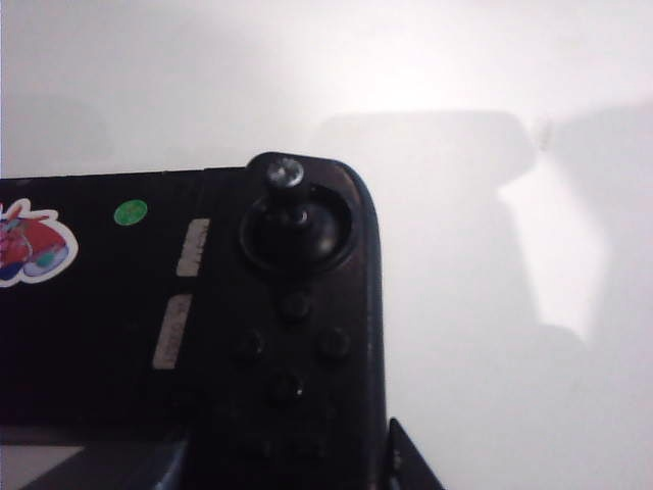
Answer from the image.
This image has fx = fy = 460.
Q1. The surface at [382, 233] is how far from the camera?
[1] 4 cm
[2] 10 cm
[3] 6 cm
[4] 16 cm
A1. 4

Q2. Find the distance between the surface at [631, 151] and the camera.
[1] 8 cm
[2] 32 cm
[3] 4 cm
[4] 16 cm
A2. 4

Q3. how far away is the surface at [54, 79] from the camera in this shot
[1] 45 cm
[2] 183 cm
[3] 22 cm
[4] 90 cm
A3. 3

Q4. The surface at [303, 192] and the surface at [132, 208]: which one is nearer to the camera?
[1] the surface at [132, 208]
[2] the surface at [303, 192]
A4. 2

Q5. Is the surface at [138, 181] less than 8 cm out from the lens?
[1] Yes
[2] No
A5. 2

Q6. Say the depth of the surface at [412, 299].
[1] 14 cm
[2] 8 cm
A6. 1

Q7. If I drew a straight line from the surface at [382, 233] to the surface at [631, 151], how long would it be?
[1] 14 cm
[2] 9 cm
A7. 2

Q8. Tell me the distance between the surface at [138, 181] and the surface at [132, 208]. A rough figure will do.
A8. 1 cm

